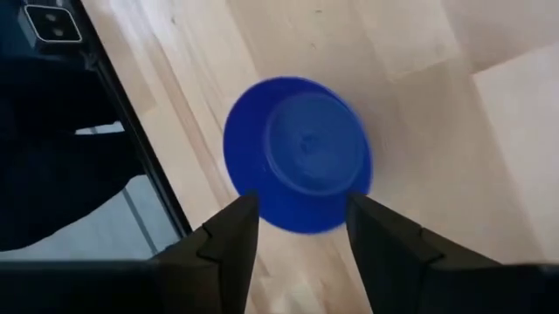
If the hand keeps moving straight where it points, how far until the fingertips are level with the blue bowl at (297, 152) (inches)?
5.3
Determine whether the gripper is lined up with the blue bowl at (297, 152) to a tolerance of 1.7 inches. Return a boolean.
True
